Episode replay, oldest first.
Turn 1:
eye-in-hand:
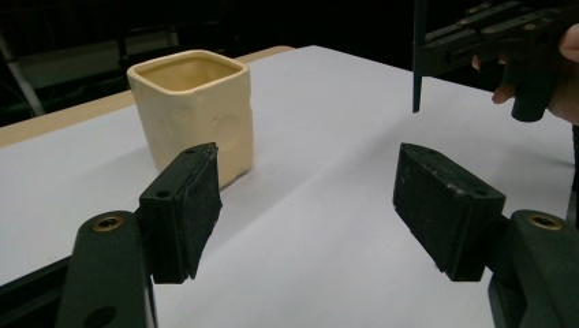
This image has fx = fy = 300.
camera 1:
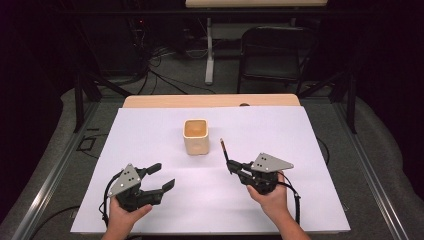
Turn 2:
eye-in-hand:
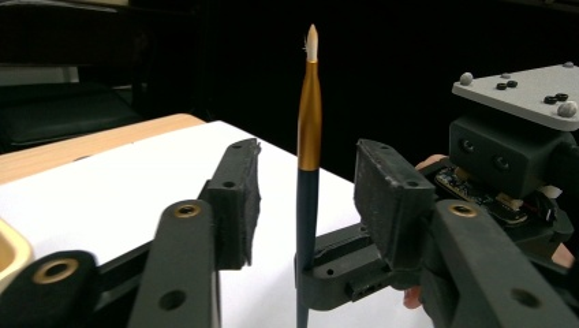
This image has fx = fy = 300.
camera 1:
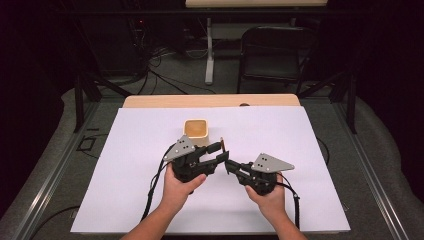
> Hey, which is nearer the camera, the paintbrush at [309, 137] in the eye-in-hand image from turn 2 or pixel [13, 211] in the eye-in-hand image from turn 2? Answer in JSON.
{"value": "paintbrush at [309, 137] in the eye-in-hand image from turn 2"}
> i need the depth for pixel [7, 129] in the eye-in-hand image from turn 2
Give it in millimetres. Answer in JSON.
{"value_mm": 786}
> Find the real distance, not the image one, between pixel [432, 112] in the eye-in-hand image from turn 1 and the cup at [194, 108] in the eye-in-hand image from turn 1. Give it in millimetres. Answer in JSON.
{"value_mm": 356}
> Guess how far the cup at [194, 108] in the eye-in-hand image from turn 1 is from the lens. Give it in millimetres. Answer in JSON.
{"value_mm": 221}
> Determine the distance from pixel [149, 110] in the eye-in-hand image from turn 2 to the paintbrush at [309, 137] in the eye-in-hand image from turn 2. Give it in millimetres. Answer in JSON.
{"value_mm": 1107}
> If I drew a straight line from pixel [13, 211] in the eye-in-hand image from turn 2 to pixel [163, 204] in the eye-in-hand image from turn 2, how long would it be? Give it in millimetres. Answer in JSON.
{"value_mm": 142}
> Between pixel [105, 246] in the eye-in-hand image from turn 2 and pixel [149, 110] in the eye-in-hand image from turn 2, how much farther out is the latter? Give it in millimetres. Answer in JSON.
{"value_mm": 771}
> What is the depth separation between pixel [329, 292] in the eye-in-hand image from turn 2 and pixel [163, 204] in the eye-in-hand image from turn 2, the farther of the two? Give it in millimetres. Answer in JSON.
{"value_mm": 231}
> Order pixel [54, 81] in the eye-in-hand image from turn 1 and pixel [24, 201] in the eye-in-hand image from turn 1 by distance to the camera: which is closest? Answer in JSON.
{"value": "pixel [24, 201] in the eye-in-hand image from turn 1"}
